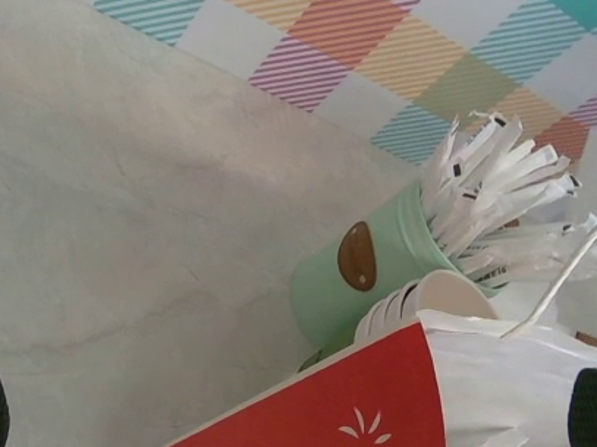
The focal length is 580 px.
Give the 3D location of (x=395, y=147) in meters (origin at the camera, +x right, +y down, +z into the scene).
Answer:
(0.122, -0.096, 0.724)

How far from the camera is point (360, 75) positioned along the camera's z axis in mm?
625

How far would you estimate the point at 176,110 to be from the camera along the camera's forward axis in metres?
0.539

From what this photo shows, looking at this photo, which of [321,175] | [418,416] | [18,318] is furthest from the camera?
[321,175]

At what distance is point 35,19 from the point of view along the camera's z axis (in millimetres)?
488

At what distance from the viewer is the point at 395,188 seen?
0.697 meters

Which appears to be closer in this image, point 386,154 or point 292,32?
point 292,32

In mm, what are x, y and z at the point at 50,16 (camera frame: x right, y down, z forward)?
(-224, -186, 500)

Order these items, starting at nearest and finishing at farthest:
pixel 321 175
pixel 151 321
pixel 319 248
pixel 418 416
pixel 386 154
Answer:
1. pixel 418 416
2. pixel 151 321
3. pixel 319 248
4. pixel 321 175
5. pixel 386 154

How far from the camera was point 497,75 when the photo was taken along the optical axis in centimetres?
63.6

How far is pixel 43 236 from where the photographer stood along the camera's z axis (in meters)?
0.399

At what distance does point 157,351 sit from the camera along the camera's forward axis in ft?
1.346

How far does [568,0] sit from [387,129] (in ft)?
0.774

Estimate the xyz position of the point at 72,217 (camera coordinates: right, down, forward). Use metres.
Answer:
(-0.166, -0.004, 0.420)

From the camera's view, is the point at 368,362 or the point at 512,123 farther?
the point at 512,123

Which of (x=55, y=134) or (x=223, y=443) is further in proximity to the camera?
(x=55, y=134)

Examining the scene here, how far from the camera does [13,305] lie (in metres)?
0.365

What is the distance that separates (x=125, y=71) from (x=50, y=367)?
283mm

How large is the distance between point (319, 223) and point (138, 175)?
19.1 centimetres

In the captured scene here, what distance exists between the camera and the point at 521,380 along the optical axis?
26.1 cm

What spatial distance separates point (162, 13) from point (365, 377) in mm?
469

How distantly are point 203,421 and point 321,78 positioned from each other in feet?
1.249

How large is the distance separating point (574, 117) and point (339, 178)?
305 mm
